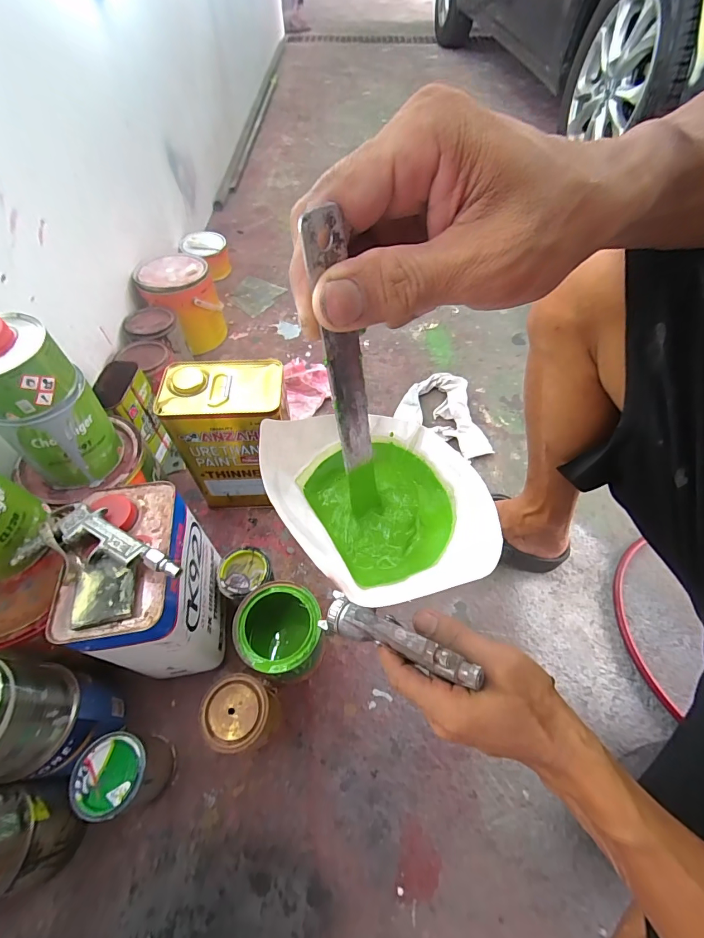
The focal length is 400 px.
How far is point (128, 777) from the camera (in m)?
0.432
